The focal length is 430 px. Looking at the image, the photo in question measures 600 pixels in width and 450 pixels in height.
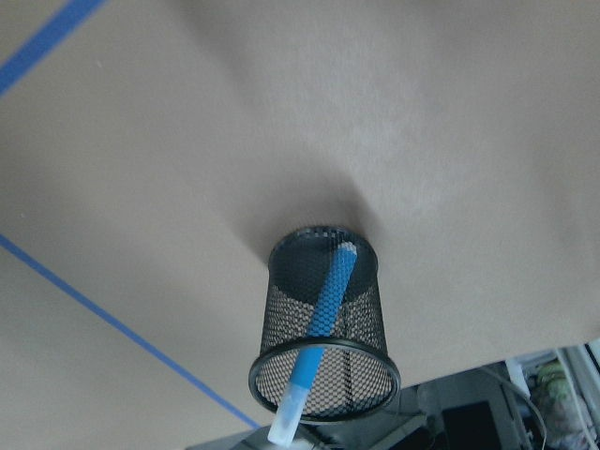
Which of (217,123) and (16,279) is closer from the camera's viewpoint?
(217,123)

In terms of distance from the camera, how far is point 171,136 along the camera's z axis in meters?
0.262

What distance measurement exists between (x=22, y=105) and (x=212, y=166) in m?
0.114

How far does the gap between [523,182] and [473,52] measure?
0.097m

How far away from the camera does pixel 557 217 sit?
295mm

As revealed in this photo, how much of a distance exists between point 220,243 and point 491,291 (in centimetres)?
21.7

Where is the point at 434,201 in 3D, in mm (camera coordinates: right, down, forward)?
(90, -15, 289)

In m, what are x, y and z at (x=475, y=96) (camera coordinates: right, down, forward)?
(0.098, -0.071, 0.241)

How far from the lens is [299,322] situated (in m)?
0.253

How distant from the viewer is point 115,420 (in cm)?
51.1

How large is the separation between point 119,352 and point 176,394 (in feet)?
0.288

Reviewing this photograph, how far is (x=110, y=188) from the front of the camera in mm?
290

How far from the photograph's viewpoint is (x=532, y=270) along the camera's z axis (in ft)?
1.078

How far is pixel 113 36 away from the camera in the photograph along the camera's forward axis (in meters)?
0.225

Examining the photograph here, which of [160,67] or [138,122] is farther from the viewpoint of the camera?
[138,122]

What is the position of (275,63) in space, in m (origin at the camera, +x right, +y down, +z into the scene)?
(-0.013, -0.086, 0.231)

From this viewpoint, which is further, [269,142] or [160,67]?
[269,142]

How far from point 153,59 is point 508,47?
0.187 meters

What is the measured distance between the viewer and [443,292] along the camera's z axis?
1.144 feet

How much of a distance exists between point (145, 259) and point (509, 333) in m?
0.314

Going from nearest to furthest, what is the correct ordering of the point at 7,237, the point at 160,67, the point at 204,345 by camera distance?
the point at 160,67 → the point at 7,237 → the point at 204,345

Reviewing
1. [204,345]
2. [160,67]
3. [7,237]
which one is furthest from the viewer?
[204,345]

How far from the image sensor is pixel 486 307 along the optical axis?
0.359 m
